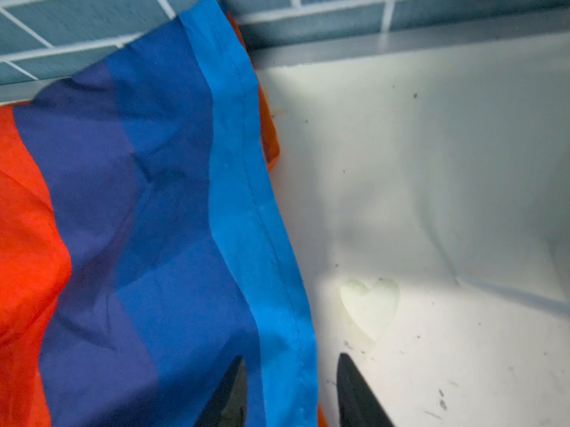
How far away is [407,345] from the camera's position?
0.138m

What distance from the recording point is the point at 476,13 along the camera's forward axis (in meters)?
0.174

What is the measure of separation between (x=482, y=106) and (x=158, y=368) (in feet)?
0.789

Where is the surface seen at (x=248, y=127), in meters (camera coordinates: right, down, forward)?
(-0.021, -0.047, 0.149)

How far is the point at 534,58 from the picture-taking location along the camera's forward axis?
0.504 ft

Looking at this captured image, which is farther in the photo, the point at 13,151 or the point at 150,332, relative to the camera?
the point at 13,151

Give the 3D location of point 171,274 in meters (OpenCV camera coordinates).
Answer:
(-0.065, 0.033, 0.142)

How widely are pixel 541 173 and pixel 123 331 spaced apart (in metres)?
0.254

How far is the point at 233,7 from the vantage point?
178 millimetres

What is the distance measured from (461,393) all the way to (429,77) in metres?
0.175

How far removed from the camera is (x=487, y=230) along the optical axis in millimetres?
141

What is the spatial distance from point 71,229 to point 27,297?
0.150 ft

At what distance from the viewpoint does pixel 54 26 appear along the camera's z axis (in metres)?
0.200

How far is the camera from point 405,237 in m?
0.149

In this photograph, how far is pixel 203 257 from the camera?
0.142m

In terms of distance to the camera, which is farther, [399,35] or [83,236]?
[399,35]

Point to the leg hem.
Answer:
(273, 229)

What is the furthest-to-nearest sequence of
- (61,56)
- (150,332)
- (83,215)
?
1. (61,56)
2. (83,215)
3. (150,332)
